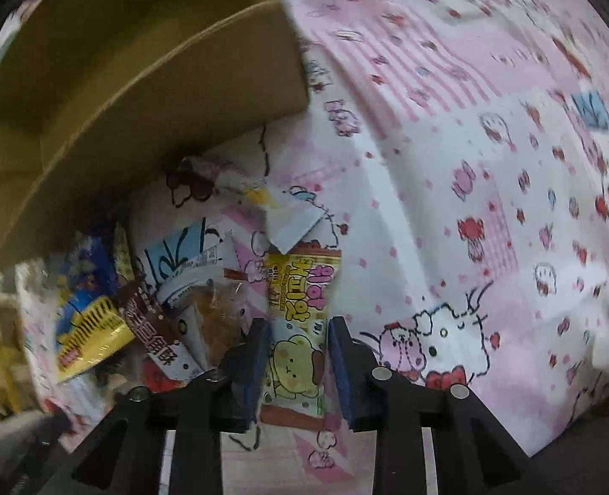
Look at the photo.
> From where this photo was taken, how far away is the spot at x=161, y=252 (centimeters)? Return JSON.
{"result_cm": 14.6}
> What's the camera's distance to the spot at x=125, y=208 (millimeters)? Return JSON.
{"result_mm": 150}
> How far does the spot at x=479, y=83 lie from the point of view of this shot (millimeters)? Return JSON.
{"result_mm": 102}
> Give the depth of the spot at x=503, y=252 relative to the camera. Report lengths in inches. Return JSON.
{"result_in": 4.0}
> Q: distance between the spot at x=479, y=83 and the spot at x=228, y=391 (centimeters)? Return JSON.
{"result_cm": 18.9}
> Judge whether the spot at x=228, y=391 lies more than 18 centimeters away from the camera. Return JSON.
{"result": false}
